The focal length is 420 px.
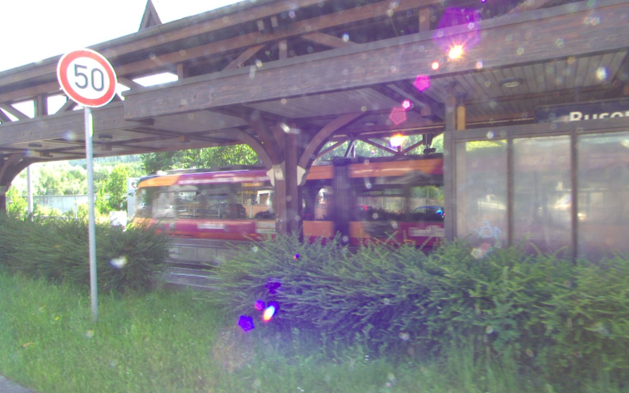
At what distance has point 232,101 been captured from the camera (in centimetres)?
551

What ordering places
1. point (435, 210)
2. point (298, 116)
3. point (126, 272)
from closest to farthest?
1. point (126, 272)
2. point (298, 116)
3. point (435, 210)

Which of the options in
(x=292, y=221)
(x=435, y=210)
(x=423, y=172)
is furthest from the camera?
(x=435, y=210)

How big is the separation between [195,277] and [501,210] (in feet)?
25.0

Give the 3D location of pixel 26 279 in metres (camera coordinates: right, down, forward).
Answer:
(-4.86, 1.35, 7.35)

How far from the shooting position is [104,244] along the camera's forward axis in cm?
607

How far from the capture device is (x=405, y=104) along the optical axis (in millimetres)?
5706

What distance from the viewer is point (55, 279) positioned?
23.5ft

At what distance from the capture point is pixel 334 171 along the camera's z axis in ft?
52.5

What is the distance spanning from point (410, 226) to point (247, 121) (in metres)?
9.12

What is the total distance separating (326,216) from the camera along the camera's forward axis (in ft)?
53.9

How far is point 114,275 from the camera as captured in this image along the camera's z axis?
608 cm

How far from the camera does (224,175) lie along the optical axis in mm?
19055

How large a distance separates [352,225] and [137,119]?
33.7ft

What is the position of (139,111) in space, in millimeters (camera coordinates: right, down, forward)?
(-2580, -1220, 6403)

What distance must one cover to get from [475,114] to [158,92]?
4.92 metres

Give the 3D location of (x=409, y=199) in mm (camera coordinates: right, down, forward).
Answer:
(3264, 113, 14363)

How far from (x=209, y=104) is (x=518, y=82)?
3.80m

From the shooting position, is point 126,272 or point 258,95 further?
point 126,272

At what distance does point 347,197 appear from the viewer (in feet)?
51.4

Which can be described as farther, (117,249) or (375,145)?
(375,145)

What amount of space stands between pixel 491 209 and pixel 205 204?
1662cm

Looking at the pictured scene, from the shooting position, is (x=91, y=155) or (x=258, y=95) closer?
(x=258, y=95)
